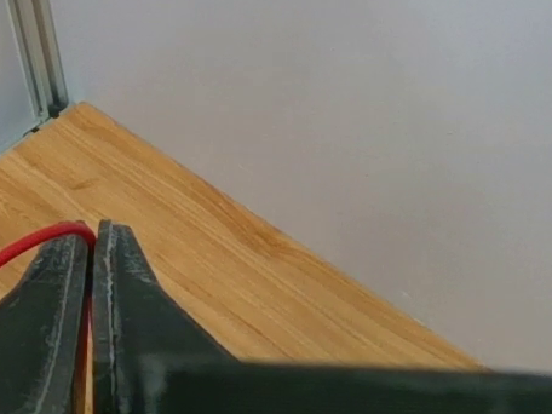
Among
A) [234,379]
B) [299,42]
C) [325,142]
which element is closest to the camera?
[234,379]

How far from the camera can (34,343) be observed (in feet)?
0.277

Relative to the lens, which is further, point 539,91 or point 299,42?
point 299,42

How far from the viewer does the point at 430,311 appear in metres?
0.652

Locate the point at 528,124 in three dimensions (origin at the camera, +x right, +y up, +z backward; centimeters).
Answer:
(13.7, 4.8, -48.2)

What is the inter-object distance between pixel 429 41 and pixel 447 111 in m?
0.049

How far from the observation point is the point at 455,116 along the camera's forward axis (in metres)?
0.512

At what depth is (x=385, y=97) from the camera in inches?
21.24

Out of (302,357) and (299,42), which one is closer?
(299,42)

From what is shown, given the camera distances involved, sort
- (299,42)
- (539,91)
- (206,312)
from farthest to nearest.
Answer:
(206,312) > (299,42) > (539,91)

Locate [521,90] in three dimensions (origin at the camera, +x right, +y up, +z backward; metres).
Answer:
(0.131, 0.066, -0.470)

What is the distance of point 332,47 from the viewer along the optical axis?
0.541m

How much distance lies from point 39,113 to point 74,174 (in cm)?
12.0

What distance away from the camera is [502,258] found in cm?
56.3

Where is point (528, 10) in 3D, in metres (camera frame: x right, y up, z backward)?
(0.126, 0.103, -0.437)

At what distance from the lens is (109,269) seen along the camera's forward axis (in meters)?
0.112

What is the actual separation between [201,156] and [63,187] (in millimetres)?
139

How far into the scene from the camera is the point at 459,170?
0.538 metres

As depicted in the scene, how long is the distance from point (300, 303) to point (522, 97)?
271mm

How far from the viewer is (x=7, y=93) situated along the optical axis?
0.794 meters

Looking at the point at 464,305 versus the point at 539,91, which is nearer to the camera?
the point at 539,91

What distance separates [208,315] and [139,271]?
552 mm
